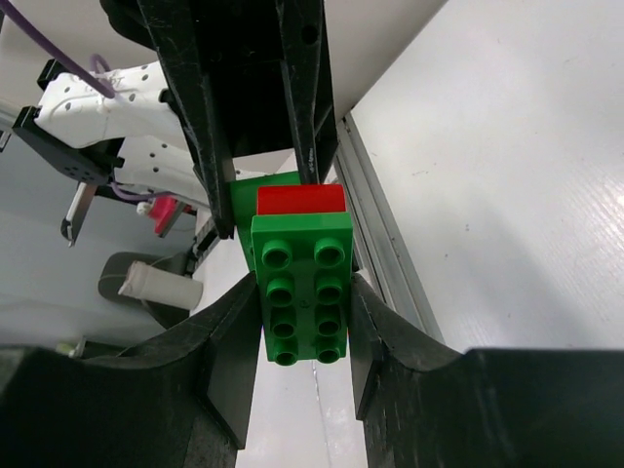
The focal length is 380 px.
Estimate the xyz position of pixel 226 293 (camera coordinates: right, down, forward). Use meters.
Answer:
(-0.028, 0.019, 0.115)

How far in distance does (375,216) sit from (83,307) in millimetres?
2652

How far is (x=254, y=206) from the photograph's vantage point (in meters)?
0.17

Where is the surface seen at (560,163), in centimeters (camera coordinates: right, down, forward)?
(24.5, -6.9, 38.7)

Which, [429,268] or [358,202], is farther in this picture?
[358,202]

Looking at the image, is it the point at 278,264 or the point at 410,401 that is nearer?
the point at 410,401

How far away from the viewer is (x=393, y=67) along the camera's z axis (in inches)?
27.19

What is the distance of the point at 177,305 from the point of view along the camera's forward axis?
1.00 m

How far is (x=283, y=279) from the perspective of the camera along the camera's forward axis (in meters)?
0.13

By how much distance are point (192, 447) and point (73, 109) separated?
41.9 cm

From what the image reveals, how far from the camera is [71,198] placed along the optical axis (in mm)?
2603

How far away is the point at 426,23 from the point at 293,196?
2.171 feet

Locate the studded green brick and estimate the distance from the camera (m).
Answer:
(302, 288), 0.130 m

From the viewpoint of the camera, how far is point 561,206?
0.37m

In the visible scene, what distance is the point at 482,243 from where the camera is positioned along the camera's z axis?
42.6 centimetres

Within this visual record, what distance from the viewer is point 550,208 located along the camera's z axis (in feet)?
1.24

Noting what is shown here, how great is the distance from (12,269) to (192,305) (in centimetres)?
208.3
